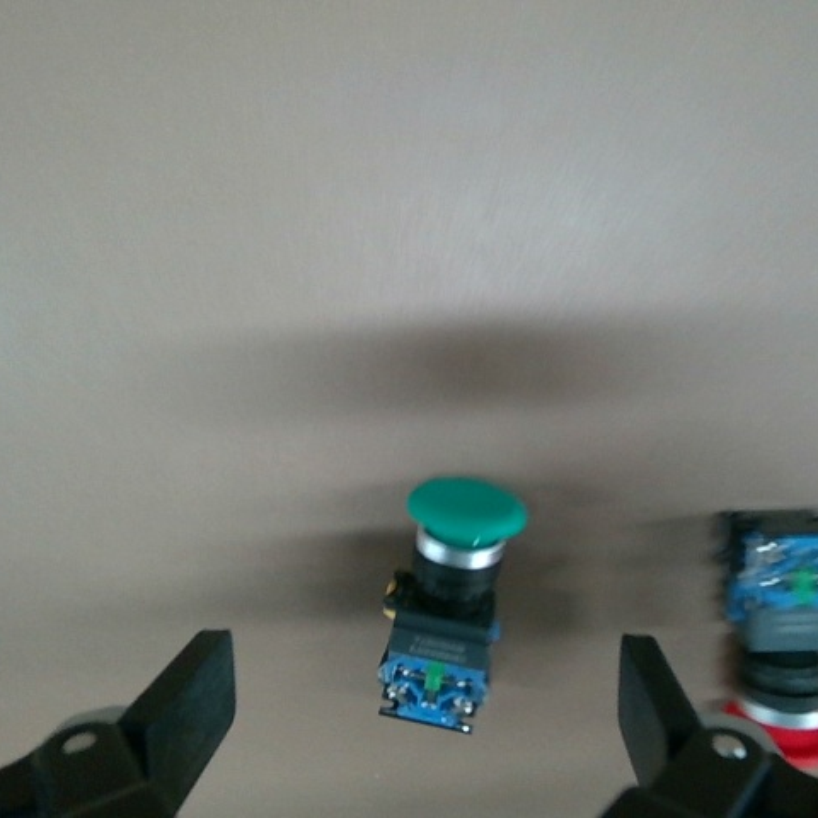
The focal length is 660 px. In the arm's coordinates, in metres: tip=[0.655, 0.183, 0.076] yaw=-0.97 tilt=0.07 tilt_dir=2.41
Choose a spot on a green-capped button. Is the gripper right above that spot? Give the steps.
Green-capped button: pixel (447, 588)
Where the gripper would land: (451, 577)
Offset right in the picture ≈ -0.001 m
Offset up in the picture ≈ -0.004 m
Picture right, in the arm's axes = (cos(yaw), sin(yaw)) = (cos(-0.97), sin(-0.97)) = (0.565, -0.825)
Picture up, in the arm's axes = (-sin(yaw), cos(yaw)) = (0.825, 0.565)
Move = offset right × picture right + offset up × picture up = -0.001 × (0.565, -0.825) + (-0.004) × (0.825, 0.565) = (-0.004, -0.001) m
Goal = tip + move = (0.655, 0.183) + (-0.004, -0.001) = (0.651, 0.182) m
Distance to move = √((-0.004)² + (-0.001)²) = 0.004 m
Lined up (within 0.02 m)? 0.004 < 0.02, so yes
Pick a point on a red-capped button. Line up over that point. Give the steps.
Red-capped button: pixel (794, 636)
Where the gripper would land: (451, 577)
Offset right in the picture ≈ 0.110 m
Offset up in the picture ≈ -0.020 m
Picture right, in the arm's axes = (cos(yaw), sin(yaw)) = (cos(-0.97), sin(-0.97)) = (0.565, -0.825)
Picture up, in the arm's axes = (-sin(yaw), cos(yaw)) = (0.825, 0.565)
Move = offset right × picture right + offset up × picture up = 0.110 × (0.565, -0.825) + (-0.020) × (0.825, 0.565) = (0.046, -0.102) m
Goal = tip + move = (0.655, 0.183) + (0.046, -0.102) = (0.701, 0.081) m
Distance to move = √(0.046² + (-0.102)²) = 0.112 m
Lined up already (within 0.02 m)? 0.112 ≥ 0.02, so no
